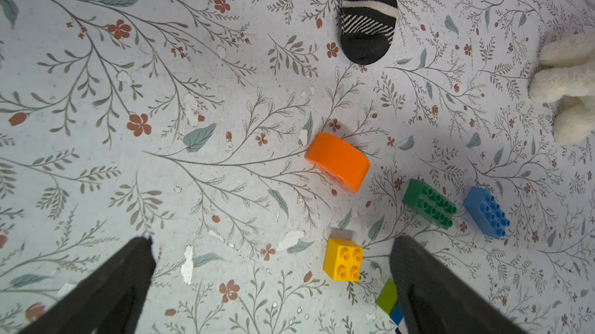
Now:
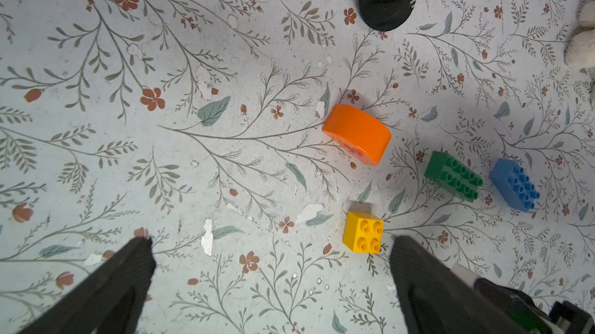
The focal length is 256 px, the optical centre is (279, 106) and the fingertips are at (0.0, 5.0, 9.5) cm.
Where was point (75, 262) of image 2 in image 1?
[48, 292]
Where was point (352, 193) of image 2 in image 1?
[333, 220]
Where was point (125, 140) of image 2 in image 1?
[109, 165]
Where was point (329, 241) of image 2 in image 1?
[310, 268]
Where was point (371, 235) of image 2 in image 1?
[351, 263]
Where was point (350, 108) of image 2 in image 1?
[331, 137]
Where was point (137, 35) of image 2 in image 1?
[128, 62]
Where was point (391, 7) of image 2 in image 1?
[371, 43]
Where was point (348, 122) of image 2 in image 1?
[329, 150]
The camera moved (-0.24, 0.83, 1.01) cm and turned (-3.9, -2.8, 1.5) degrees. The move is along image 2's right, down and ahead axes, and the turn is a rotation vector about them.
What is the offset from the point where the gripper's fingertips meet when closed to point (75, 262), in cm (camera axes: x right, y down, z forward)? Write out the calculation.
Match in image 1: (48, 292)
Lens distortion: small
With the camera's turn undone = (48, 292) rotated by (3.9, 2.8, -1.5) degrees = (83, 265)
Disparity in x = 83 - 75 = 8 px, too small to triangulate
Depth by eye ~ 19.5 cm
Right of the camera ~ -15.5 cm
Down from the camera ~ 11.2 cm
Offset = (right, down, depth) - fingertips = (-15.5, 11.2, 19.5) - (0.0, 5.0, 9.5) = (-15.5, 6.2, 10.0) cm
Between the fingers? no
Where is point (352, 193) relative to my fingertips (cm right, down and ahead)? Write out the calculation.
Match in image 1: (333, 220)
Lens distortion: small
With the camera's turn undone = (333, 220) rotated by (3.9, 2.8, -1.5) degrees = (347, 199)
Disparity in y = 199 - 193 = 6 px, too small to triangulate
Depth by eye ~ 27.2 cm
Right of the camera ~ 7.8 cm
Down from the camera ~ 8.7 cm
Offset = (right, down, depth) - fingertips = (7.8, 8.7, 27.2) - (0.0, 5.0, 9.5) = (7.8, 3.7, 17.7) cm
Between the fingers? no
